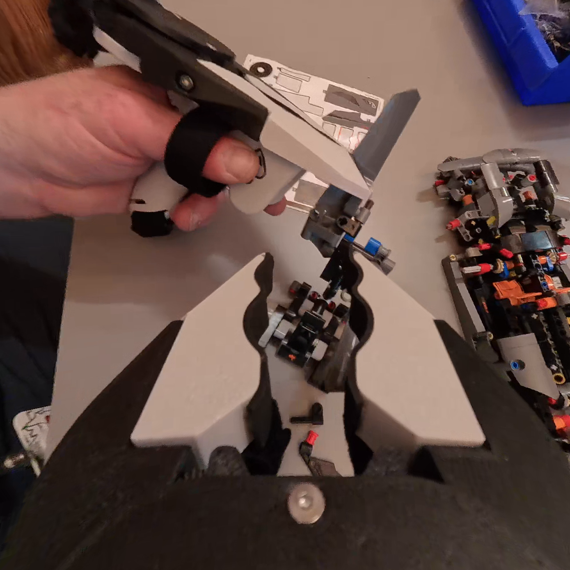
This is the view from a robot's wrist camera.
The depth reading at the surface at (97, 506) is 5 cm.
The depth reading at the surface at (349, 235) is 18 cm.
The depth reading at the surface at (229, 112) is 15 cm.
